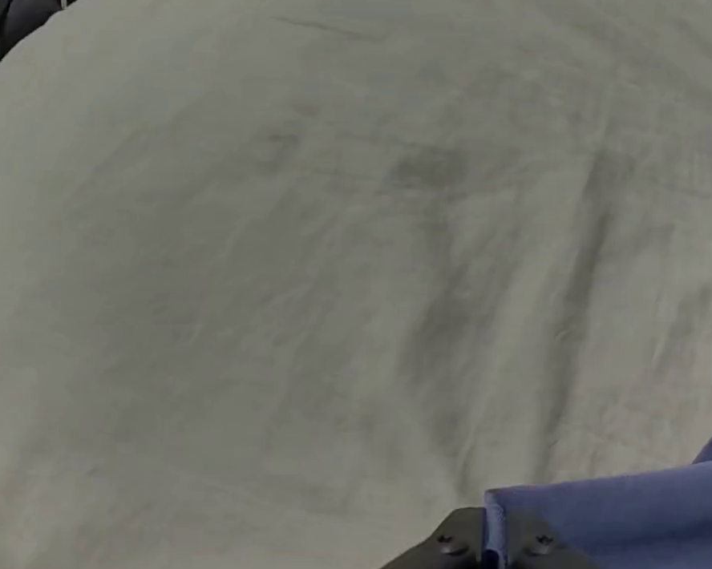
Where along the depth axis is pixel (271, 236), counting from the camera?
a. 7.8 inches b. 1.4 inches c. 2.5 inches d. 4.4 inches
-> a
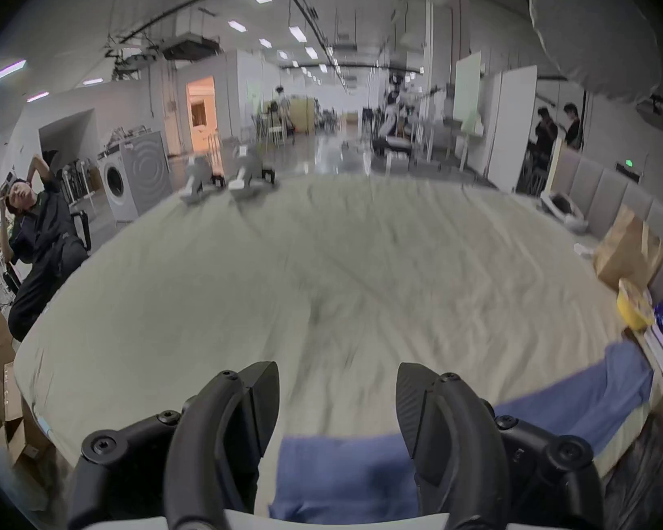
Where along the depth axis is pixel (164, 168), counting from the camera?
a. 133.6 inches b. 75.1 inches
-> b
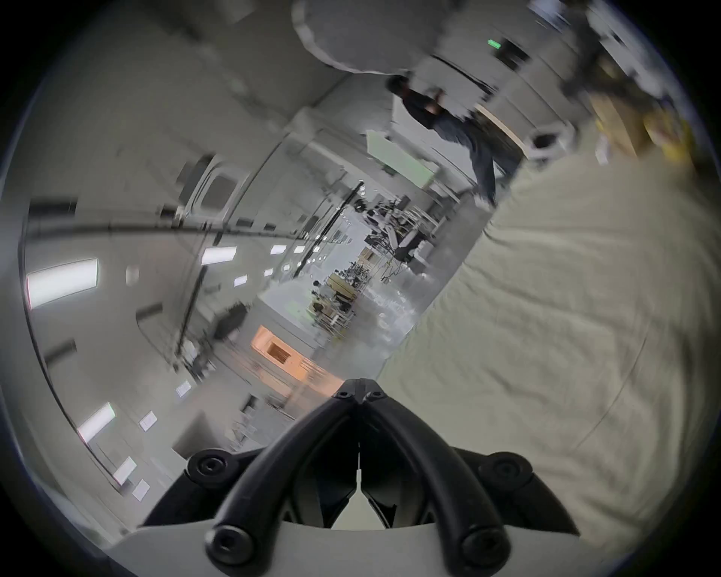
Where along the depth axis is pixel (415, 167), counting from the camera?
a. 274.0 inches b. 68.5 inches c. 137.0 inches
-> c
